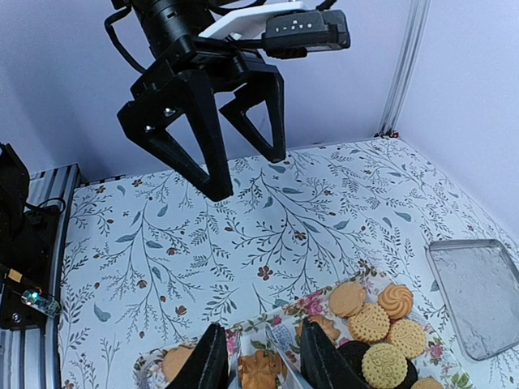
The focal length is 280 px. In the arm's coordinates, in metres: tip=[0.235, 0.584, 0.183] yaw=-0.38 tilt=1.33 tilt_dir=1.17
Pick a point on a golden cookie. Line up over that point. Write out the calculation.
Golden cookie: at (384, 365)
Spot straight below the gripper: below the image
Offset right in the image ≈ 0.124 m
Offset up in the image ≈ 0.017 m
Image right, in the arm's axes = (cos(yaw), sin(yaw)) = (cos(-0.38), sin(-0.38)) = (0.929, -0.371)
Image up, in the arm's axes = (-sin(yaw), cos(yaw)) = (0.371, 0.929)
Move = offset right * image right + offset up * image up = 0.124 * (0.929, -0.371) + 0.017 * (0.371, 0.929) = (0.122, -0.030) m
Goal = tip + move = (0.235, 0.584) + (0.122, -0.030) = (0.357, 0.554) m
Distance to move = sqrt(0.122^2 + (-0.030)^2) = 0.126 m
Lined up before moving (within 0.02 m)? 0.126 >= 0.02, so no
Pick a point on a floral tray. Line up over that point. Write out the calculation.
Floral tray: at (436, 364)
Spot straight below the gripper: below the image
Offset right in the image ≈ 0.203 m
Offset up in the image ≈ 0.010 m
Image right, in the arm's axes = (cos(yaw), sin(yaw)) = (cos(-0.38), sin(-0.38)) = (0.929, -0.371)
Image up, in the arm's axes = (-sin(yaw), cos(yaw)) = (0.371, 0.929)
Move = offset right * image right + offset up * image up = 0.203 * (0.929, -0.371) + 0.010 * (0.371, 0.929) = (0.192, -0.066) m
Goal = tip + move = (0.235, 0.584) + (0.192, -0.066) = (0.427, 0.518) m
Distance to move = sqrt(0.192^2 + (-0.066)^2) = 0.203 m
Lined up before moving (within 0.02 m)? 0.203 >= 0.02, so no
